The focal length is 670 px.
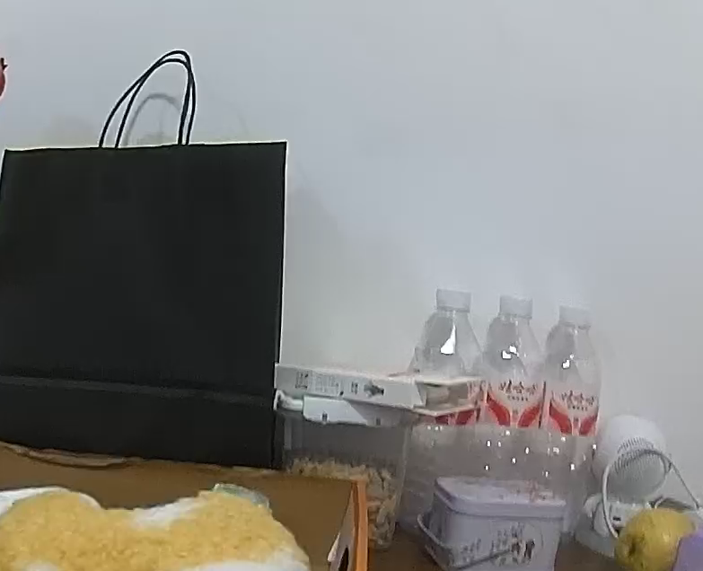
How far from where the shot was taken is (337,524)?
477 millimetres

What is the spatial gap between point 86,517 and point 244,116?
21.16 inches

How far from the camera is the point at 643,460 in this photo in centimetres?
57.4

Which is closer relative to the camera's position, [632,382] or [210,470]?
[210,470]

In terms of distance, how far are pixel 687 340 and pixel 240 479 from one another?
19.35 inches

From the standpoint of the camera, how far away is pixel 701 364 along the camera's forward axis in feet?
2.153

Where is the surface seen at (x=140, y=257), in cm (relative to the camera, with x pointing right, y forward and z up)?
(-16.5, 51.6, 2.6)

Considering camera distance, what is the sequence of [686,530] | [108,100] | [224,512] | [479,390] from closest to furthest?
[224,512] < [686,530] < [479,390] < [108,100]

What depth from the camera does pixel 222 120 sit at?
63.7 centimetres

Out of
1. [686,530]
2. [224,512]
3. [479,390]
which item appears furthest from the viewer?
[479,390]

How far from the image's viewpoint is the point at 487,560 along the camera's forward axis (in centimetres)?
49.0

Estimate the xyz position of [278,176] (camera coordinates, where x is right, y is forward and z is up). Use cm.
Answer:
(-5.3, 51.0, 8.5)

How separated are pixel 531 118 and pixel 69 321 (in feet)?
1.580

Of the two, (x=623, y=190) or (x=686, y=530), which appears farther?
(x=623, y=190)

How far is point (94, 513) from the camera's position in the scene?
15.5cm

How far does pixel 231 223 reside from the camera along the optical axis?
1.683 ft

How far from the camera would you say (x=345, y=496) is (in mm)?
478

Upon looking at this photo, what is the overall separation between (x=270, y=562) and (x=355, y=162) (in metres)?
0.534

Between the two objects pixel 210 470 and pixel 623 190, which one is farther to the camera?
pixel 623 190

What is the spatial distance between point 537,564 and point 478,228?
31.4 cm

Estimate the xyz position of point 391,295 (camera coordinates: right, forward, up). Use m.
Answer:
(0.037, 0.639, -0.009)

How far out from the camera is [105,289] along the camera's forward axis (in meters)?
0.514

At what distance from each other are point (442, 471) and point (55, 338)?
0.356 meters
